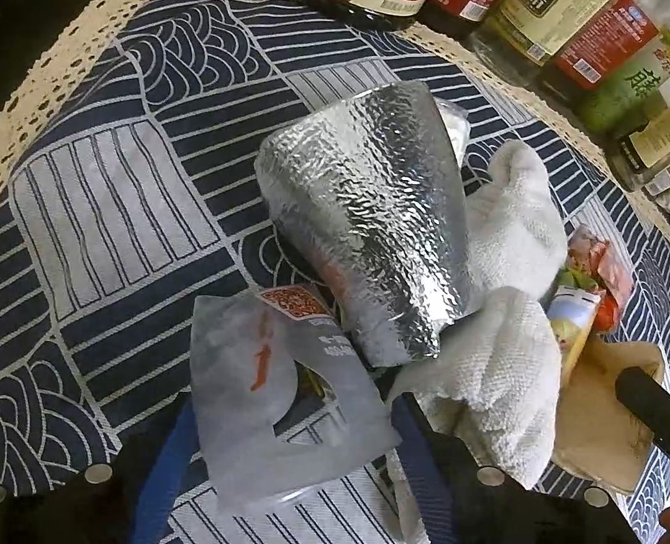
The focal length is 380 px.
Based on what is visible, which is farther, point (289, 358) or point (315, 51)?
point (315, 51)

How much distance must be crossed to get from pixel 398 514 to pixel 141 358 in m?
0.119

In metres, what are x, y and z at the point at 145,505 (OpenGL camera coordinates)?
(-0.039, -0.049, -0.063)

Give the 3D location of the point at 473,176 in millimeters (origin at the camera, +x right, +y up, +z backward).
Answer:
(82, 57, -212)

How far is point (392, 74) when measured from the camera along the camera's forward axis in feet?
0.719

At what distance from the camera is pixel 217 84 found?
6.69 inches

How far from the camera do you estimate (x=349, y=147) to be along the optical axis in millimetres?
112

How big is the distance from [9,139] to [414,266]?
7.13 inches

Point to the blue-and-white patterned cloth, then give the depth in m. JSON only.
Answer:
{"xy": [97, 212], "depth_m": 0.129}

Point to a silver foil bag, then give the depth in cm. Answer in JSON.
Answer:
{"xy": [370, 225], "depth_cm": 11.4}

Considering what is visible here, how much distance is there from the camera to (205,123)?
0.525 feet

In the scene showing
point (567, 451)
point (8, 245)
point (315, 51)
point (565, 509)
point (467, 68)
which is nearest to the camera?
point (565, 509)

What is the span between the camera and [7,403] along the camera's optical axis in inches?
3.69

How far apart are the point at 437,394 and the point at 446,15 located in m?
0.285

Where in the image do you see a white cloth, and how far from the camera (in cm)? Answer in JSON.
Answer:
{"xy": [500, 336], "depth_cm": 11.3}

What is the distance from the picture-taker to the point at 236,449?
9.6 centimetres

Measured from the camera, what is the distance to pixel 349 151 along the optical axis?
0.112 metres

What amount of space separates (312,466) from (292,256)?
0.084 m

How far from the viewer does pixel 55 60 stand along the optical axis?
141 mm

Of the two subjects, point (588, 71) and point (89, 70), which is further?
point (588, 71)

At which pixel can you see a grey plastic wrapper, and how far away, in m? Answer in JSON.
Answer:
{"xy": [246, 385], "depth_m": 0.106}
